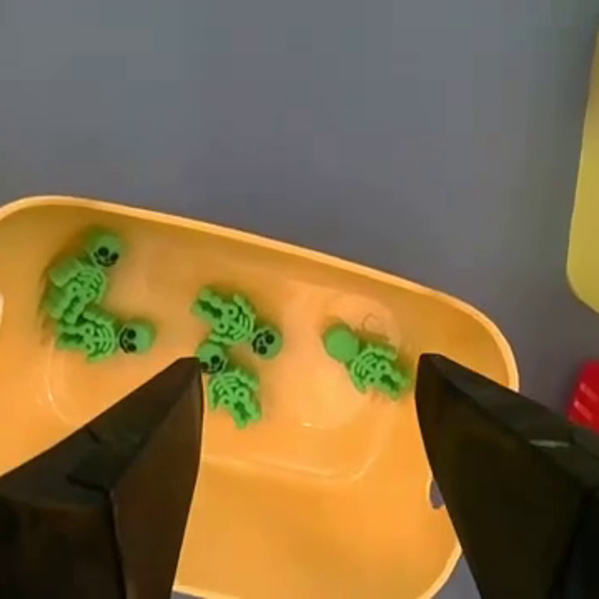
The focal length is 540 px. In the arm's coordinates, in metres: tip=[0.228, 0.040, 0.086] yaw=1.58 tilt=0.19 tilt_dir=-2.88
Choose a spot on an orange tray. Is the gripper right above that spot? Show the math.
Orange tray: pixel (316, 524)
Where the gripper would land: (299, 307)
Offset right in the picture ≈ 0.007 m
Offset up in the picture ≈ -0.074 m
Picture right, in the arm's axes = (cos(yaw), sin(yaw)) = (cos(1.58), sin(1.58)) = (-0.009, 1.000)
Picture up, in the arm's axes = (-sin(yaw), cos(yaw)) = (-1.000, -0.009)
Move = offset right · picture right + offset up · picture up = 0.007 · (-0.009, 1.000) + (-0.074) · (-1.000, -0.009) = (0.074, 0.008) m
Target = tip + move = (0.228, 0.040) + (0.074, 0.008) = (0.302, 0.048) m
Distance to move = √(0.074² + 0.008²) = 0.074 m
Lined up (within 0.02 m)? 0.074 ≥ 0.02, so no
